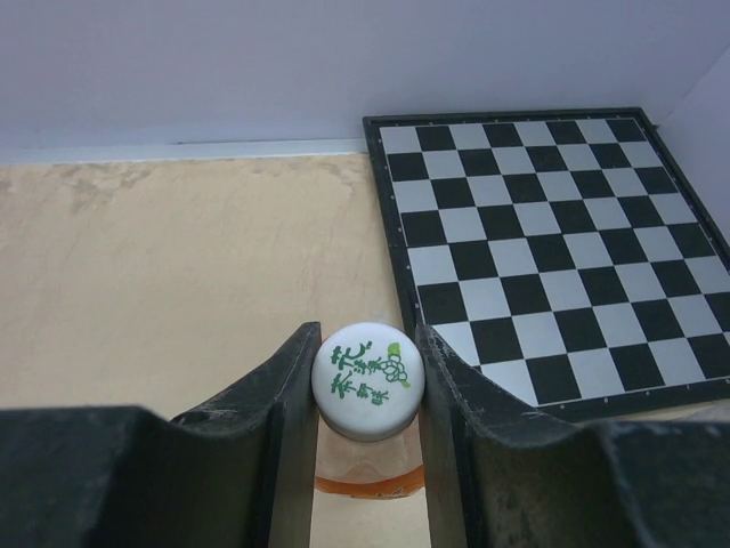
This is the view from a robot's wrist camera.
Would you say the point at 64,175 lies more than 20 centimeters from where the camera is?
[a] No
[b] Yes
[b]

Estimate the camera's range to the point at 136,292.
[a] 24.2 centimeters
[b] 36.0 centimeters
[b]

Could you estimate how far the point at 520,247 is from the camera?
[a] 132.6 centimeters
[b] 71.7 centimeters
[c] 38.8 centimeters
[c]

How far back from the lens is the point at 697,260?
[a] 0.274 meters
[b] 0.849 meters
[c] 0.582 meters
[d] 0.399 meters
[d]

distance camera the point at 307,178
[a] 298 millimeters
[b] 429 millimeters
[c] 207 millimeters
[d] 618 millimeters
[b]

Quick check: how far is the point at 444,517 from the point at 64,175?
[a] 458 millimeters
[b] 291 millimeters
[a]

